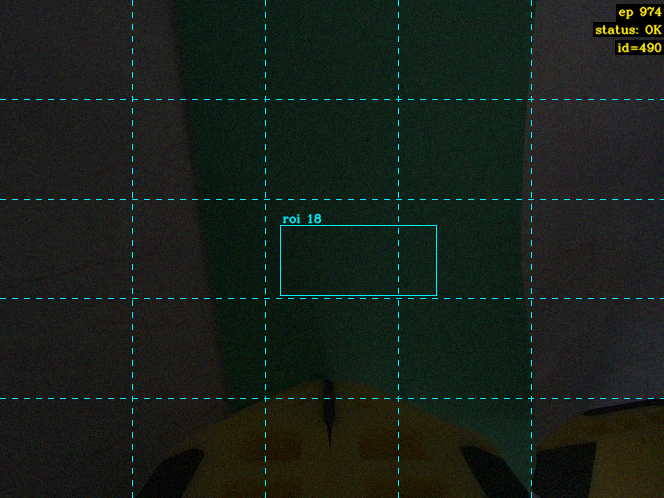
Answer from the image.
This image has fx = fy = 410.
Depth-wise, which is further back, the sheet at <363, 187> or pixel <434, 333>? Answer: pixel <434, 333>
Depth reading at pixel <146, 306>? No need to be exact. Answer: 67 millimeters
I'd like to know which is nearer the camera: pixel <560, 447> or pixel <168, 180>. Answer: pixel <168, 180>
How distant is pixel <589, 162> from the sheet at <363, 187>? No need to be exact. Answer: 104 millimeters
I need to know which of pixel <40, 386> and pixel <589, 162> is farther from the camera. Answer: pixel <589, 162>
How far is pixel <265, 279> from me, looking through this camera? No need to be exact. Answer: 78 millimeters
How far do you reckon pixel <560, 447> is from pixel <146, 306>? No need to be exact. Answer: 152 millimeters
